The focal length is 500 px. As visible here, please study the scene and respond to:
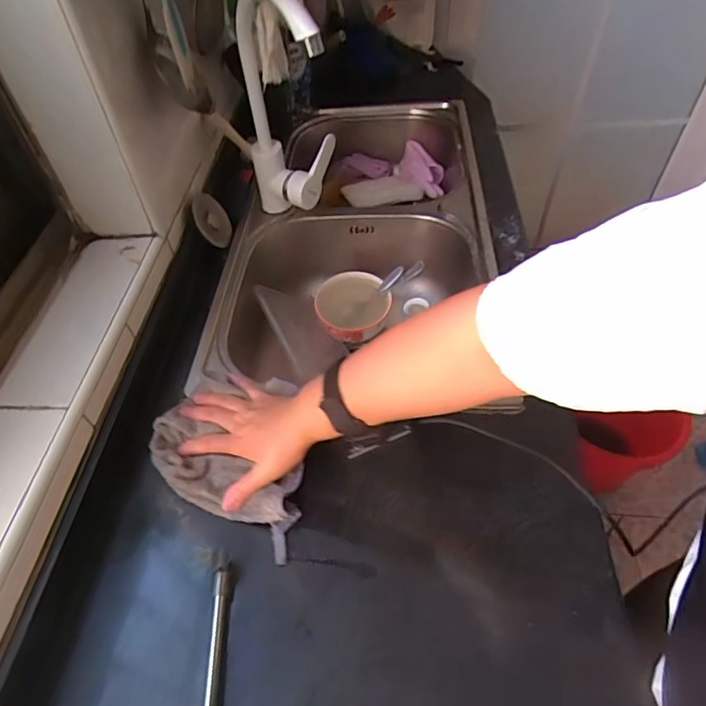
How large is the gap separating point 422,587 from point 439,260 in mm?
611

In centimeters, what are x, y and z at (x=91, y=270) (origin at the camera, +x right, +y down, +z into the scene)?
(-36.2, -11.4, 66.2)

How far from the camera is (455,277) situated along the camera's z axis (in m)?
0.94

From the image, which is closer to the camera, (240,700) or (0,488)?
(240,700)

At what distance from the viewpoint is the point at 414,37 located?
157.3 cm

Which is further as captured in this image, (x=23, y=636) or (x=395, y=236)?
(x=395, y=236)

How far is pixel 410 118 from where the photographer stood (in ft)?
3.76

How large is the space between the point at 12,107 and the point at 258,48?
1.051ft

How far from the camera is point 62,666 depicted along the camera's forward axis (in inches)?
15.71

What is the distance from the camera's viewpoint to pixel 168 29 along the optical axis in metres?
0.60

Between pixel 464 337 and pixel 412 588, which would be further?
pixel 412 588

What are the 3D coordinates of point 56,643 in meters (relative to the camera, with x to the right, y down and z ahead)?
(-0.256, 0.252, 0.405)

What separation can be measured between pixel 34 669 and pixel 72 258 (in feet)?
1.62

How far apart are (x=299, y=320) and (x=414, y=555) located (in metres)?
0.46

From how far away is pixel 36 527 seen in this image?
43.3 cm

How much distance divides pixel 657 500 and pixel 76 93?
2.383 ft

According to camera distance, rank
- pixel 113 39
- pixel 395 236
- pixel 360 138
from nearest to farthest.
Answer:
pixel 113 39 → pixel 395 236 → pixel 360 138

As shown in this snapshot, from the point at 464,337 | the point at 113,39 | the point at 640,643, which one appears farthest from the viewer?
the point at 113,39

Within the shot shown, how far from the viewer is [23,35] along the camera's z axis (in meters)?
0.49

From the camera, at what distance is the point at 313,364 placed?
30.11 inches

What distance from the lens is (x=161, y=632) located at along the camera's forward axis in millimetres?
427

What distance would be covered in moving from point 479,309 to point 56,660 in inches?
17.71

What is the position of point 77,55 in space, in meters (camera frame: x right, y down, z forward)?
(-0.285, -0.308, 0.500)
